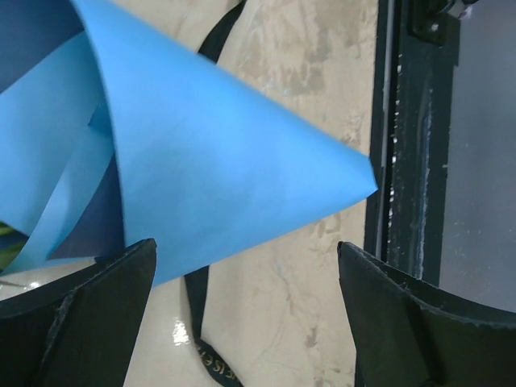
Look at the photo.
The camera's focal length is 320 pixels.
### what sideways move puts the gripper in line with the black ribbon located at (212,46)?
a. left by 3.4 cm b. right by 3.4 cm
a. left by 3.4 cm

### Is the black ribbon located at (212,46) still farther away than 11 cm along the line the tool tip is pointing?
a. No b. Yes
b. Yes

